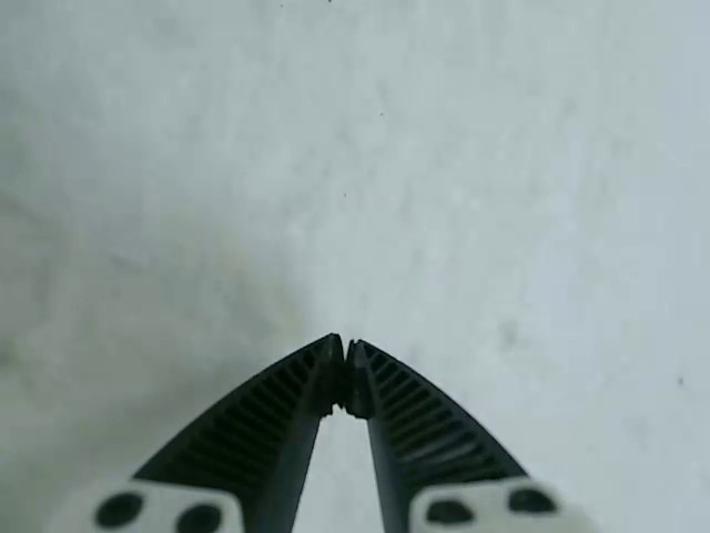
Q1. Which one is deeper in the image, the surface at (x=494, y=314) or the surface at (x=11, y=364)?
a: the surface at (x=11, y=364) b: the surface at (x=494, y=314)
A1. b

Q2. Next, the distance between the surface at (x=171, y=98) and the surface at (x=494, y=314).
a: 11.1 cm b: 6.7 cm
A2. a

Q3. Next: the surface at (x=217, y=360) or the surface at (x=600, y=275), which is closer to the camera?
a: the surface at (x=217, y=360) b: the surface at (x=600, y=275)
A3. a

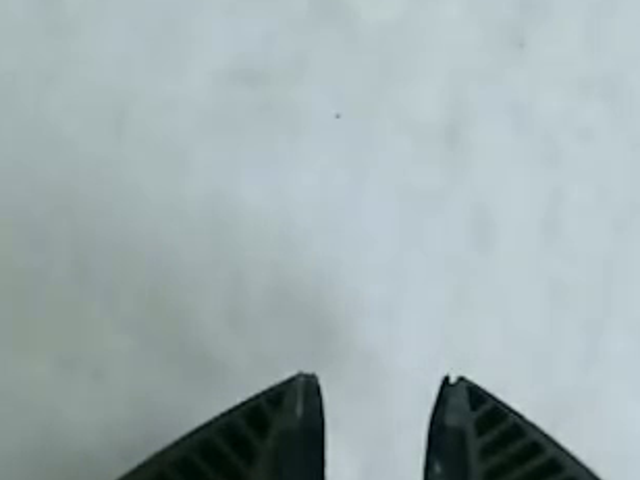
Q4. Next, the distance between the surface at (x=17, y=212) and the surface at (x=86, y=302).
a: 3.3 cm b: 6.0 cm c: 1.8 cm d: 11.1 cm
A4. c

